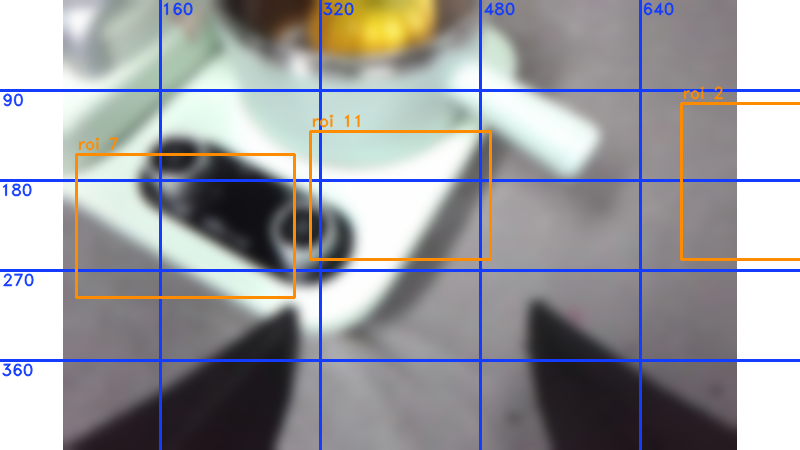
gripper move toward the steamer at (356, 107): 0.030 metres to the left; 0.009 metres up; 0.176 metres forward
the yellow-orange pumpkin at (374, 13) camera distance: 0.332 metres
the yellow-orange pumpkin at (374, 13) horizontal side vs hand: left
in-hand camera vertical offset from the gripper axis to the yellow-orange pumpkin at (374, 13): 0.051 metres up
